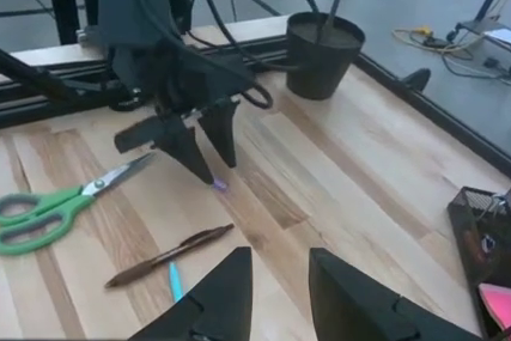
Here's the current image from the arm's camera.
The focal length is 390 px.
In standard image coordinates, is the x value of the teal pen near (172, 265) less than half the image width?
Yes.
If this photo were rotated 180 degrees, would the scissors near (55, 208) end up right of centre?
Yes.
